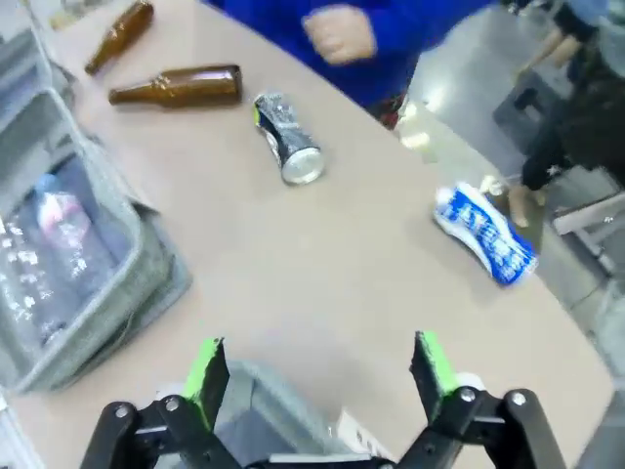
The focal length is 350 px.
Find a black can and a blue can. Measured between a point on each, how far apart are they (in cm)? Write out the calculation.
Black can: at (285, 149), depth ≈ 37.4 cm
Blue can: at (487, 235), depth ≈ 35.3 cm
Gap in the image plane ≈ 24.0 cm
Depth gap = 37.4 - 35.3 = 2.1 cm
Distance = sqrt(gap in the image plane^2 + depth gap^2) = sqrt(24.0^2 + 2.1^2) = 24.1 cm
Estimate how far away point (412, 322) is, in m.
0.348
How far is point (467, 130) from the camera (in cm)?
162.1
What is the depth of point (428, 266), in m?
0.374
